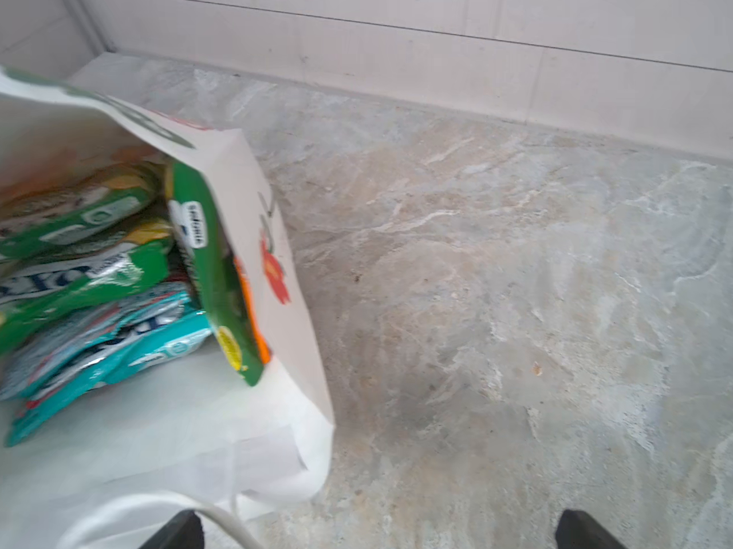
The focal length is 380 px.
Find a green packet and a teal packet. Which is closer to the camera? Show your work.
Green packet: pixel (116, 264), depth ~ 22.3 cm
Teal packet: pixel (162, 338), depth ~ 24.8 cm
Comparison: 22.3 < 24.8
Closer: green packet
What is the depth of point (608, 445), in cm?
27.7
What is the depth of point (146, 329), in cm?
24.5
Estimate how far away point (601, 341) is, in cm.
31.9
